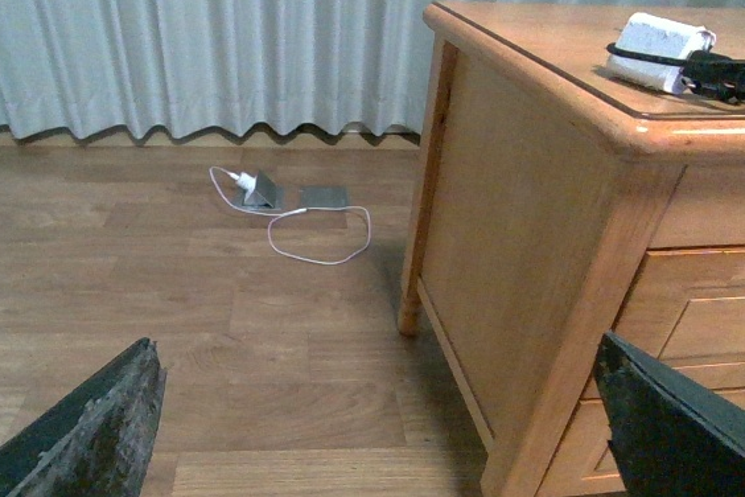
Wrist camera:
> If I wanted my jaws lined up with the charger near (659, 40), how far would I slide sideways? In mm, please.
Right: 200 mm
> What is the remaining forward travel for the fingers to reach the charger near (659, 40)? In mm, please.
267 mm
